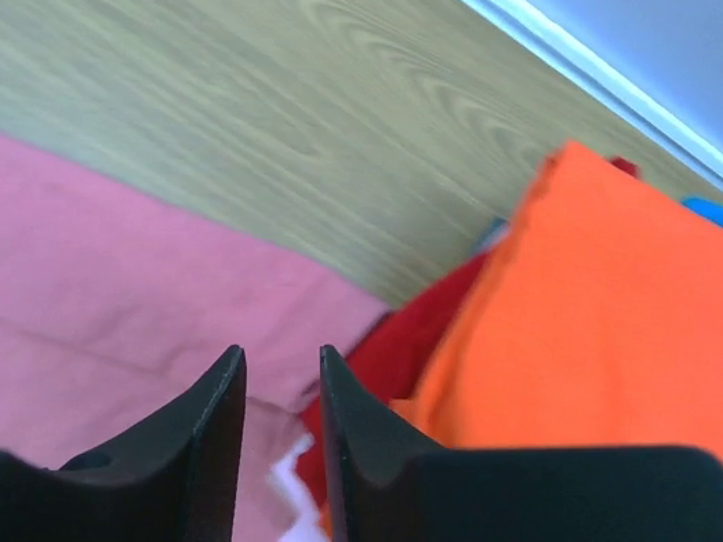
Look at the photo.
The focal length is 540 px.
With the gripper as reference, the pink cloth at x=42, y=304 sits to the left.
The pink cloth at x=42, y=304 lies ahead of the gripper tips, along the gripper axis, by 85 millimetres.
